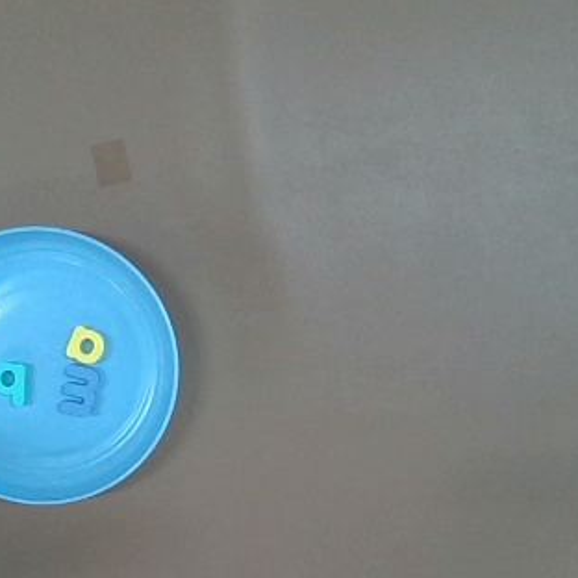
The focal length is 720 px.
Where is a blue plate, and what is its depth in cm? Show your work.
Position in the image: (34, 425)
Edge pixels: (39, 228), (39, 502)
Size in the image = 502 − 228 = 274 px
Actual size ≈ 19.7 cm
Depth = focal length × actual size / size in the image = 720 × 19.7 / 274 = 51.8 cm
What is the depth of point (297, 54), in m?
0.504
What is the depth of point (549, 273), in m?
0.523
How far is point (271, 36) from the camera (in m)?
0.503
